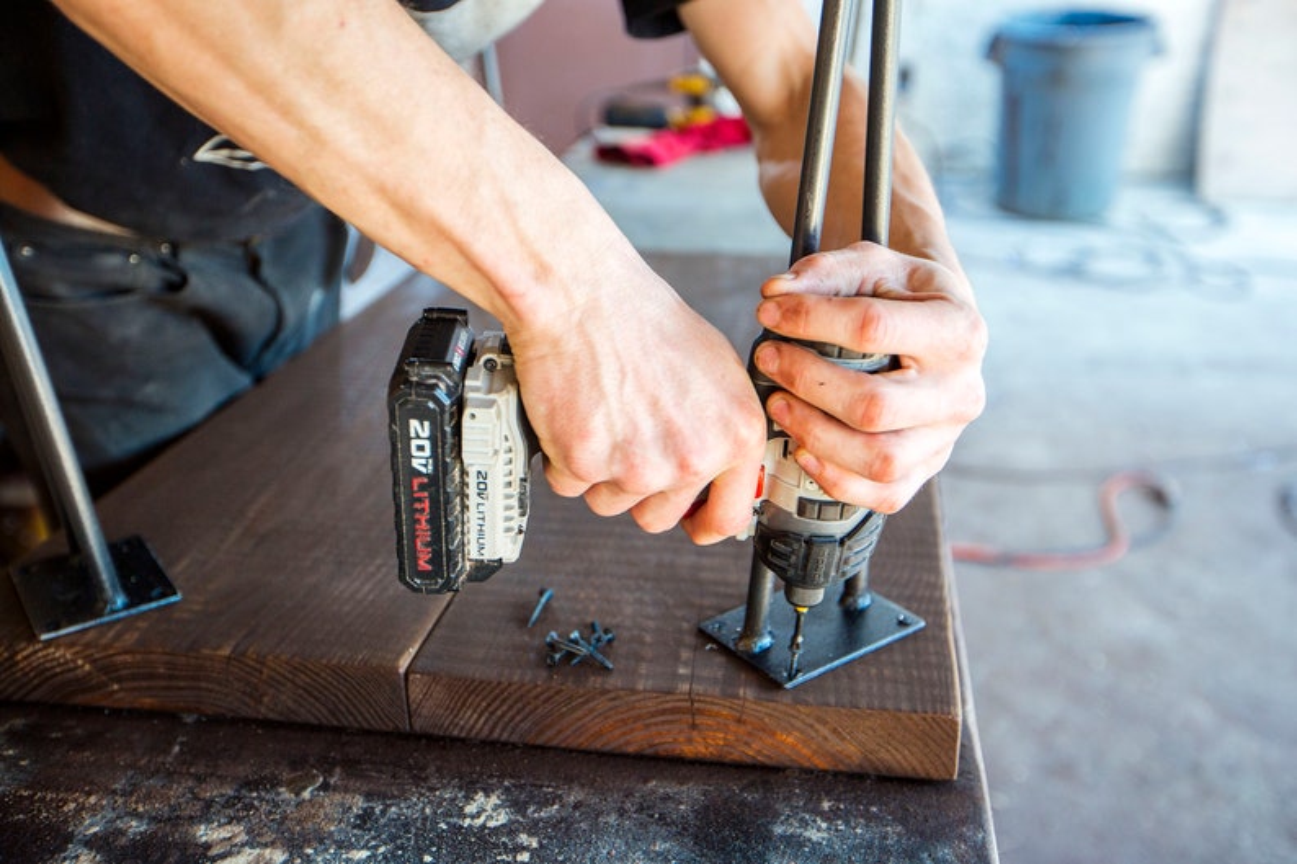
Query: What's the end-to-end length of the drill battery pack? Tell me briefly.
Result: It's about 11.6 cm long.
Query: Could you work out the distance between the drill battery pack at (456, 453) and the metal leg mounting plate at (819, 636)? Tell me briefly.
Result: Close to 18.9 cm.
